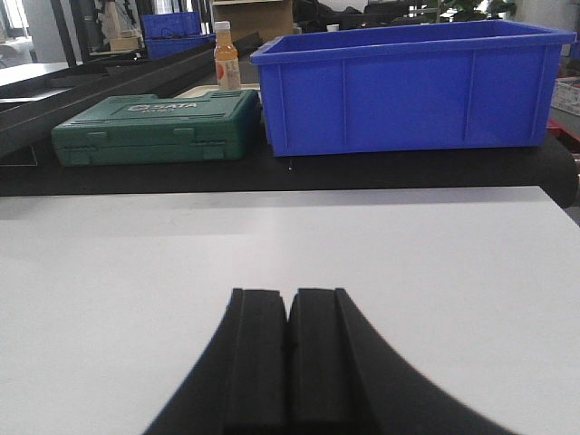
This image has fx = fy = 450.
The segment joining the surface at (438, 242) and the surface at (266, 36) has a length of 2328 mm.
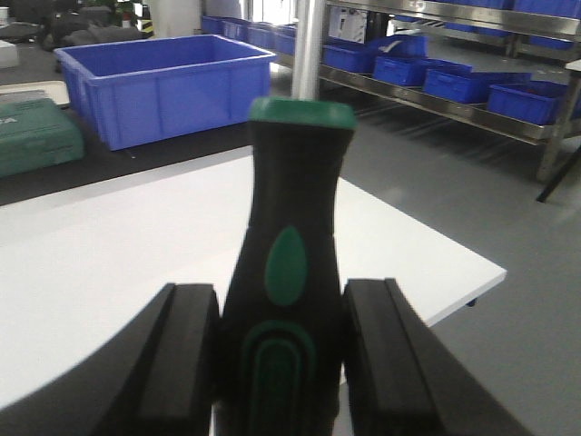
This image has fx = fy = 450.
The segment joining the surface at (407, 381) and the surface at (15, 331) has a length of 668 mm.
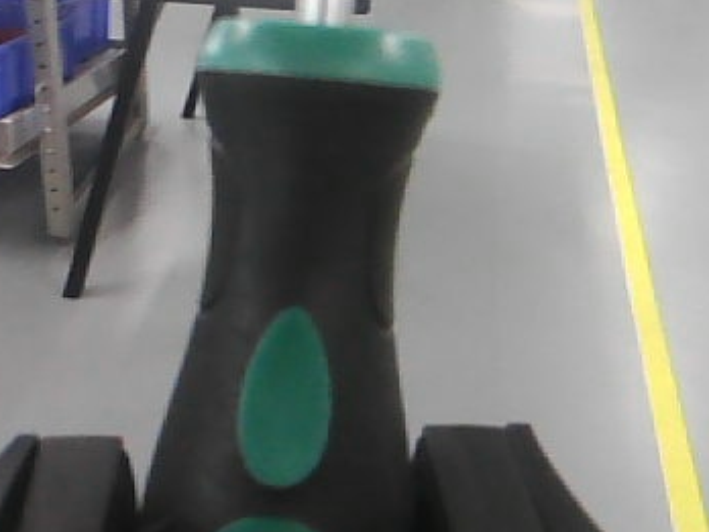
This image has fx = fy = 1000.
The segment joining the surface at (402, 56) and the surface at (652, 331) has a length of 2122 mm.
